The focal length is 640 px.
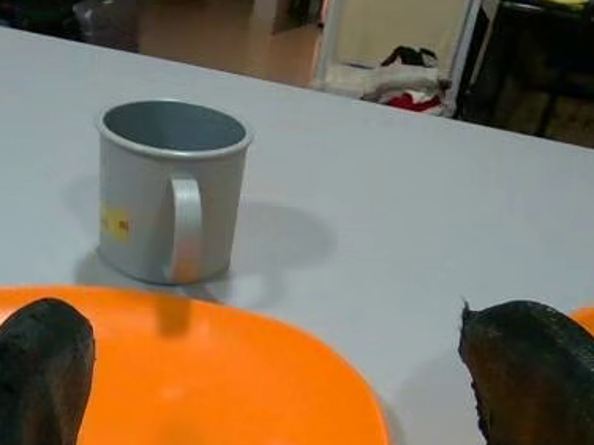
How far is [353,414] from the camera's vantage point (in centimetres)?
25.3

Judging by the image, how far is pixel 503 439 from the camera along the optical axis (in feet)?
0.296

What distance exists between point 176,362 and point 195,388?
1.7 centimetres

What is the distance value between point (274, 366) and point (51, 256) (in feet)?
0.473

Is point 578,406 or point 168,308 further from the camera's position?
point 168,308

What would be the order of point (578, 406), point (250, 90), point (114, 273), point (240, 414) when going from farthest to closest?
point (250, 90)
point (114, 273)
point (240, 414)
point (578, 406)

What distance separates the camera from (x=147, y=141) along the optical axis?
36.0 centimetres

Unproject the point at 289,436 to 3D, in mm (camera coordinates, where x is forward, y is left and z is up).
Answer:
(247, 3, -84)

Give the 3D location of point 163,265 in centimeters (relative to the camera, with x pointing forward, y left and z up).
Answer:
(32.4, 6.8, -2.3)

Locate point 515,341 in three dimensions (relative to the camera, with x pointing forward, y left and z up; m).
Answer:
(0.089, -0.029, -0.016)

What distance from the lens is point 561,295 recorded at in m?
0.397

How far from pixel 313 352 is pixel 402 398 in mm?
45

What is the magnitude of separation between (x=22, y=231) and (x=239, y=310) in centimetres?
14.5

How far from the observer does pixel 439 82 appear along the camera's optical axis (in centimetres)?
173.3

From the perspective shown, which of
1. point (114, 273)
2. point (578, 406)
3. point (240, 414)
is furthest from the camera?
point (114, 273)

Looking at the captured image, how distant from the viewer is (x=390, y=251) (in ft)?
1.357

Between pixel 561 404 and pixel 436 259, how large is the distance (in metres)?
0.341

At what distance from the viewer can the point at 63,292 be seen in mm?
292

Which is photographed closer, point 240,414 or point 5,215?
point 240,414

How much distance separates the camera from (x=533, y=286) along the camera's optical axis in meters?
0.402

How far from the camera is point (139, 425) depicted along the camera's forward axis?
24.0 cm

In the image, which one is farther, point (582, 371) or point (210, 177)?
point (210, 177)
